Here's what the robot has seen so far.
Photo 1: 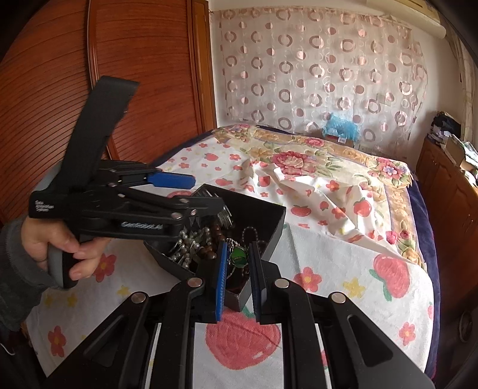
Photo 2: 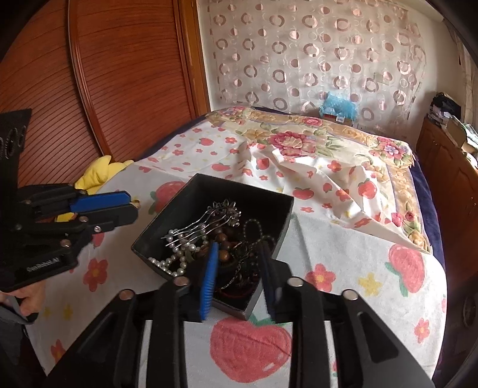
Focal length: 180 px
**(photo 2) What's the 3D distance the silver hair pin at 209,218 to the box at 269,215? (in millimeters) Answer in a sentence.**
Going straight from the silver hair pin at 209,218 to the box at 269,215 covers 74 millimetres.

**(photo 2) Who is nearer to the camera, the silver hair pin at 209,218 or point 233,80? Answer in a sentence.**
Looking at the silver hair pin at 209,218 and point 233,80, what sits nearer the lens is the silver hair pin at 209,218.

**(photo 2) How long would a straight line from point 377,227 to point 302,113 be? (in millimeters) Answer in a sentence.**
The real-world distance between point 377,227 and point 302,113 is approximately 1726 millimetres.

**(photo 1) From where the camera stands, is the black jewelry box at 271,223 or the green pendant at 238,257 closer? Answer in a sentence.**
Between the black jewelry box at 271,223 and the green pendant at 238,257, the one closer to the camera is the green pendant.

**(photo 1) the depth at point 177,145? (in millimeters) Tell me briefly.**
The depth of point 177,145 is 1128 millimetres.

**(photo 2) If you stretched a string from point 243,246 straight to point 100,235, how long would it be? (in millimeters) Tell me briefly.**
The distance of point 243,246 from point 100,235 is about 241 millimetres.

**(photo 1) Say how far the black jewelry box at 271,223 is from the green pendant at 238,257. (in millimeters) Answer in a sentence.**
The black jewelry box at 271,223 and the green pendant at 238,257 are 123 millimetres apart.

